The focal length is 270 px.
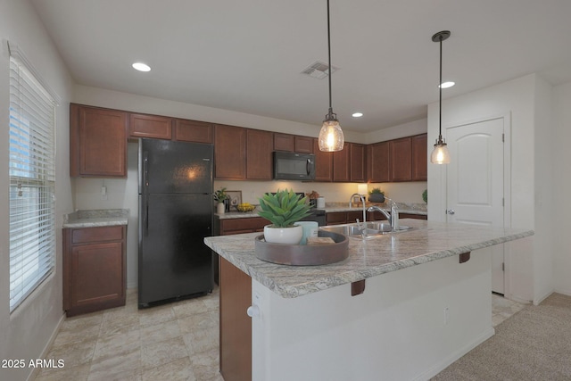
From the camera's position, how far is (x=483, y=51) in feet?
7.47

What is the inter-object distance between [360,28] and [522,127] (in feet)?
7.17

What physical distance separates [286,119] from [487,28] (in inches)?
112

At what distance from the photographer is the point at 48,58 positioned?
81.4 inches

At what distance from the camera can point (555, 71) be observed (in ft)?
8.83

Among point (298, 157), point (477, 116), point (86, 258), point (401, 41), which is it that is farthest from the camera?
point (298, 157)

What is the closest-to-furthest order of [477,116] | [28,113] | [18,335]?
[18,335]
[28,113]
[477,116]

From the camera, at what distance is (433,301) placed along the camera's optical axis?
1.76 meters

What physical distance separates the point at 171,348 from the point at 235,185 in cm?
238

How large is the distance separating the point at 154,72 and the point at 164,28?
821 millimetres

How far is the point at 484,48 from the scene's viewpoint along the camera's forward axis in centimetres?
223

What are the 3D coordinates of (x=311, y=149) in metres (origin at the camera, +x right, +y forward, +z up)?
(0.44, 4.46, 0.68)

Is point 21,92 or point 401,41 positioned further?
point 401,41

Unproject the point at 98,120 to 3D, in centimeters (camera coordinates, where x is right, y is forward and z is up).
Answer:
(-202, 290, 76)

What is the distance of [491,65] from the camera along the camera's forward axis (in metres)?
2.54

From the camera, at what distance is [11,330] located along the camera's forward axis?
4.71 feet

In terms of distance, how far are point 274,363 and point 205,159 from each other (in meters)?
2.44

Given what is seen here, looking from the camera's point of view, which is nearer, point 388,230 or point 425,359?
point 425,359

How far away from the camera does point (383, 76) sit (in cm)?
278

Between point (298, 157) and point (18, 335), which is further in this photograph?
point (298, 157)

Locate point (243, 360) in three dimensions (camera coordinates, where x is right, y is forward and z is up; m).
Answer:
(-0.22, 1.39, -0.88)

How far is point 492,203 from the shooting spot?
306cm

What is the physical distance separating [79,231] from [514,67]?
4.47 m
